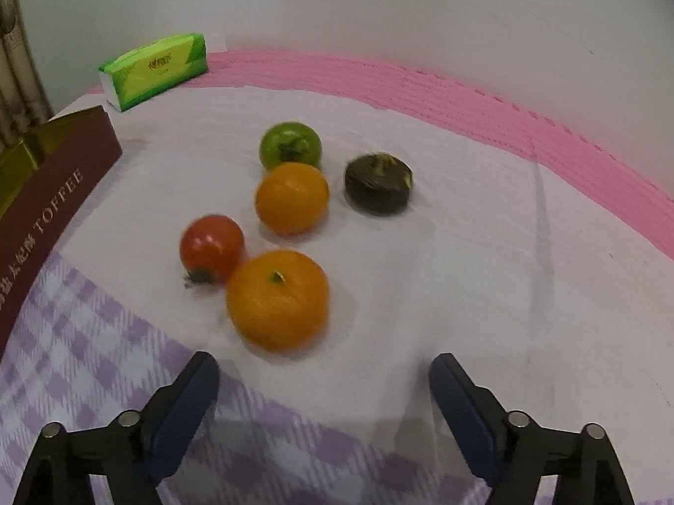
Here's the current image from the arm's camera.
Jaw opening for the dark brown fruit (millimetres)? Just the number.
38

Is the small red tomato at (212, 247) or is the green tomato at (290, 146) the farther one from the camera?
green tomato

